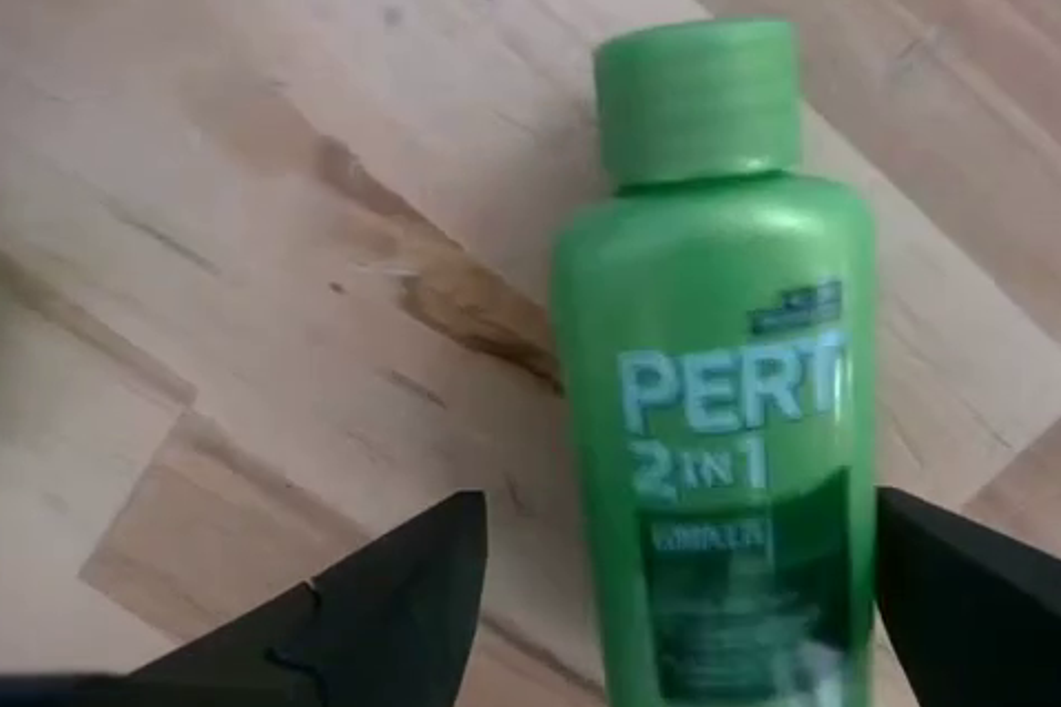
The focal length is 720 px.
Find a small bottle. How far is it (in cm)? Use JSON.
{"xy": [716, 269], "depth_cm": 7.5}
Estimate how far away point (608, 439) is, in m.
0.083
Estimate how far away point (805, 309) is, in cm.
7.7
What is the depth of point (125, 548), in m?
0.119
